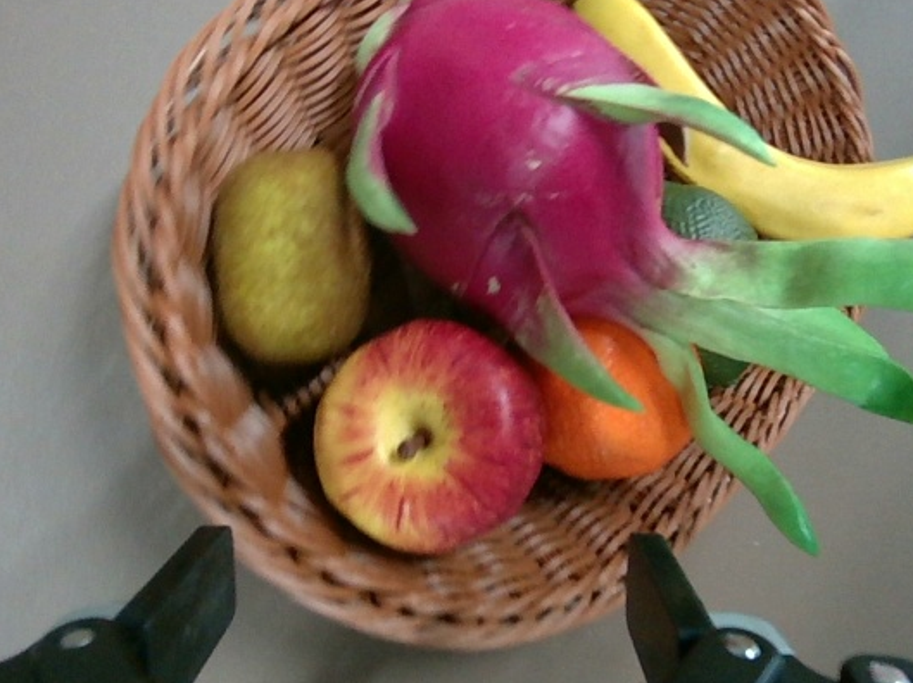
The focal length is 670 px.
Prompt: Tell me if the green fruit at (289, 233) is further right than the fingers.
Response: no

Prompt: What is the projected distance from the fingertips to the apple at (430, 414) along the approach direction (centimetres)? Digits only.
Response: 3.9

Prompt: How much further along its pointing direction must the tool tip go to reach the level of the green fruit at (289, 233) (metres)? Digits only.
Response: 0.037

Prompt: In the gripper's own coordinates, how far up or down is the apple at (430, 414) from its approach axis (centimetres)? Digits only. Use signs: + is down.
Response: -3.0

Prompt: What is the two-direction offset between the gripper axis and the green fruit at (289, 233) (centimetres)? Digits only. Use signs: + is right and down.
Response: [-4.3, -8.4]

